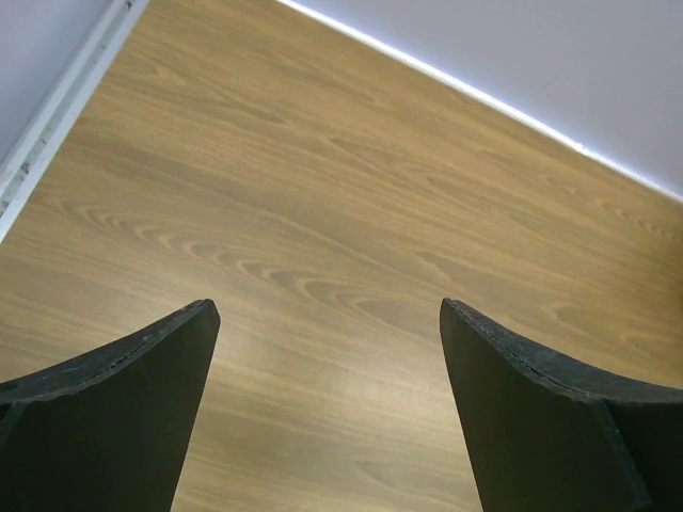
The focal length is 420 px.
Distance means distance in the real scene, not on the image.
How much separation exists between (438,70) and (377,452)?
45.7cm

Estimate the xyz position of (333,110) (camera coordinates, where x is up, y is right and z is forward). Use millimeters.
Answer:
(172, -12, 473)

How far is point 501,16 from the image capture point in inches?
17.74

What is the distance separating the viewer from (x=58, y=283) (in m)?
0.351

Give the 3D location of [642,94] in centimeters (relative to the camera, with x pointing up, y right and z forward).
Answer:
(19.8, 35.2, 48.8)

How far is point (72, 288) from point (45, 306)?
0.078 ft

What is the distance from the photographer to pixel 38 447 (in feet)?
0.209

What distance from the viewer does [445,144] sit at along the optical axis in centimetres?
50.7

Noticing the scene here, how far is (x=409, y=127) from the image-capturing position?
0.498 metres

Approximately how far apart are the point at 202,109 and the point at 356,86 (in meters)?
0.180

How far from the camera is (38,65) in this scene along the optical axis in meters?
0.394

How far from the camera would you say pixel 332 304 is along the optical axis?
0.416 m

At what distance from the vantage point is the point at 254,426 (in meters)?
0.368

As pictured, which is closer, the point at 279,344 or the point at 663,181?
the point at 279,344

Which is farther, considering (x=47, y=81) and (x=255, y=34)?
(x=255, y=34)

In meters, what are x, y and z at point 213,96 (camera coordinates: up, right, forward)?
(0.173, -0.137, 0.435)

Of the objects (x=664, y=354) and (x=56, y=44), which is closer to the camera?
(x=56, y=44)

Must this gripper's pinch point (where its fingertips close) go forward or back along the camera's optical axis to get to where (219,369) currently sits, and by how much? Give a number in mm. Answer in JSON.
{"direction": "forward", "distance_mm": 222}

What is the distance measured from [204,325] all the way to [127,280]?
0.895 ft

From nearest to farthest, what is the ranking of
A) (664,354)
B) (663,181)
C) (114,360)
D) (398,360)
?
1. (114,360)
2. (398,360)
3. (664,354)
4. (663,181)

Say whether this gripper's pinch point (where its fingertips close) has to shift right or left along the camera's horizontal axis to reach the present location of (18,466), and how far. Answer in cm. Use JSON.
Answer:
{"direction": "left", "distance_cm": 4.2}

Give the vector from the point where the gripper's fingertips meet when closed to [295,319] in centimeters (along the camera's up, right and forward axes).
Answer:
(-3.9, -4.2, 25.2)

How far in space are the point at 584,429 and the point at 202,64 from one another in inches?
19.01

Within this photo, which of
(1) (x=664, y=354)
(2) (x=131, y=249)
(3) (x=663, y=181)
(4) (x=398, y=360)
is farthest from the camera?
(3) (x=663, y=181)

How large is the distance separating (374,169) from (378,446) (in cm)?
28.9

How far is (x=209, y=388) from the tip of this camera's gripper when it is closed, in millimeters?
261

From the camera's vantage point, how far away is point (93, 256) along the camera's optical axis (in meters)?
0.364
